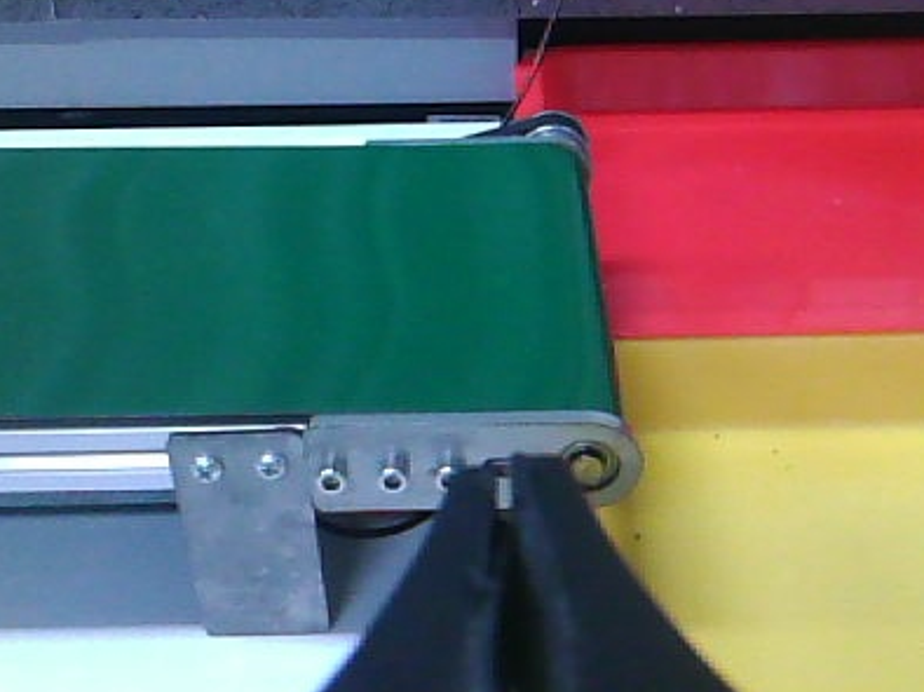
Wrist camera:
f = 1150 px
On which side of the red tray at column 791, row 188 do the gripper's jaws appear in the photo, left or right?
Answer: Left.
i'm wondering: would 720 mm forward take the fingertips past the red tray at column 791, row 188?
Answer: Yes.
